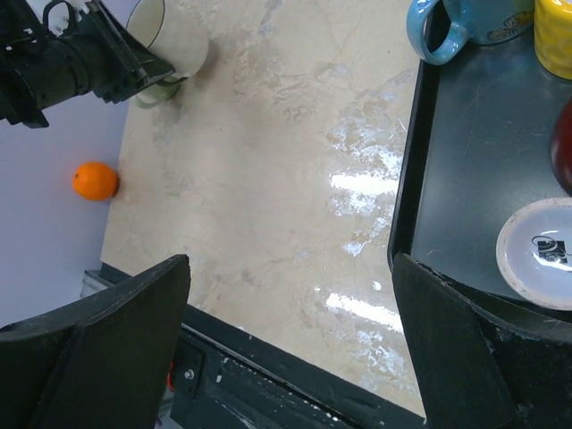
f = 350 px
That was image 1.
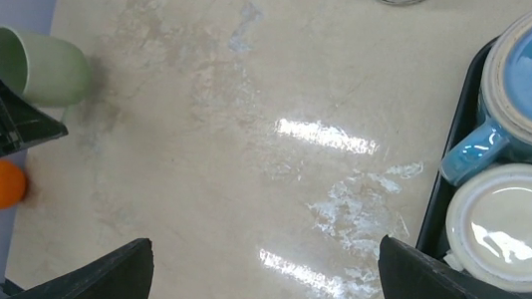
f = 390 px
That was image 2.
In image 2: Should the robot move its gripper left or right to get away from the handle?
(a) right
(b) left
(b) left

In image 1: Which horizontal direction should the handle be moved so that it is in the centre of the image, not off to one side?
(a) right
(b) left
(b) left

